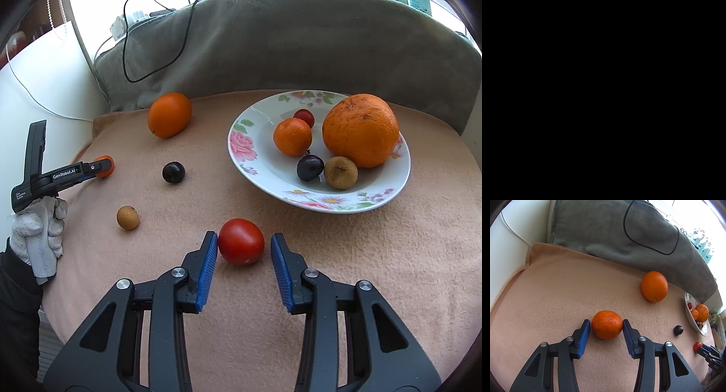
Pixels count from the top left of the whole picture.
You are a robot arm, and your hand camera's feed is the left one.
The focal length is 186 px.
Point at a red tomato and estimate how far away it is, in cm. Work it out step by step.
Location: (241, 241)
Edge pixels: (241, 218), (241, 265)
Size in pixels = 265 − 218 = 47 px
Real size ≈ 3.1 cm
Depth = focal length × real size / size in pixels = 186 × 3.1 / 47 = 12.3 cm
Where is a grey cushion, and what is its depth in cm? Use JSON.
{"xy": [271, 51], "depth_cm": 20.0}
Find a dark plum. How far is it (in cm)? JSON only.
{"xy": [173, 171], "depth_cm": 18.4}
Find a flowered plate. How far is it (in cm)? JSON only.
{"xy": [259, 169], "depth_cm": 14.9}
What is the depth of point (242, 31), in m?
0.18
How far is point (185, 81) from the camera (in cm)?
26.2
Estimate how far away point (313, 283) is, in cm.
6.9
